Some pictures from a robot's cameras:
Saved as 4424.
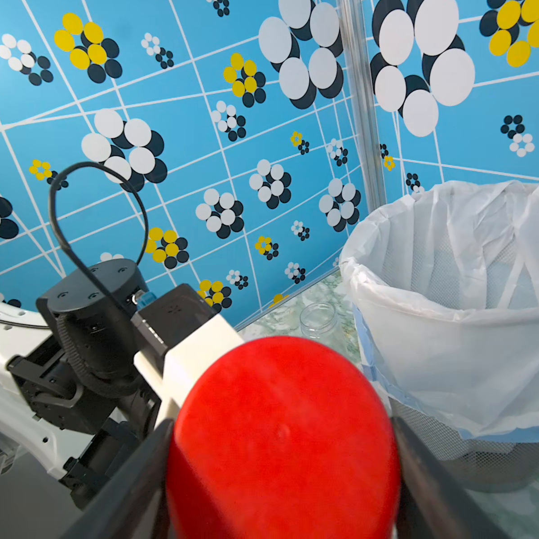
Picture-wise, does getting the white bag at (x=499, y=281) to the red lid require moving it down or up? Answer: down
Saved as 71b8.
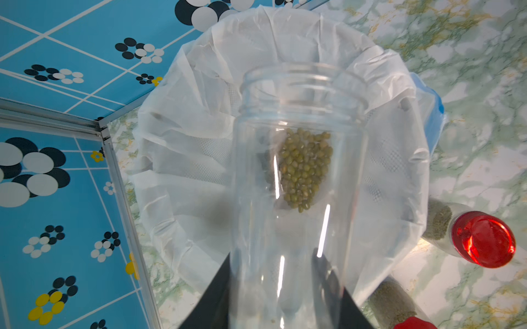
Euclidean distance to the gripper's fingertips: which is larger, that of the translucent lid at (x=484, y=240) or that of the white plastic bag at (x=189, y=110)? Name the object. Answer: the translucent lid
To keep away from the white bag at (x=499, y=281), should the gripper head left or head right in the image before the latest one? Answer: left
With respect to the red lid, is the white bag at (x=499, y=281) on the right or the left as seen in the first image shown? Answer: right
